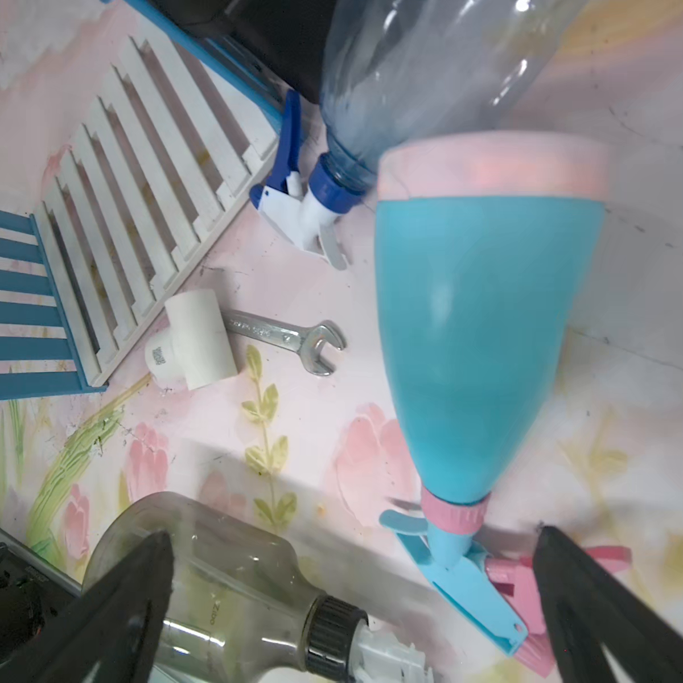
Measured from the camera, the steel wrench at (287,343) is 0.258 meters away.
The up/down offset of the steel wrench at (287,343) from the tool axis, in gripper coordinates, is 0.033 meters down.
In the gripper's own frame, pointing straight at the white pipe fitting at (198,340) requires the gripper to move down.
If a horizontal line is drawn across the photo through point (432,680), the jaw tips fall above it.
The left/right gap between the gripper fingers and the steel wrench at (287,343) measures 0.043 meters to the left.
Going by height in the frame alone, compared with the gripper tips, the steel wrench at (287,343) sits higher.
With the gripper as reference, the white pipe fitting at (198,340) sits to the left.
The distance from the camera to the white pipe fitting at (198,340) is 0.257 meters.
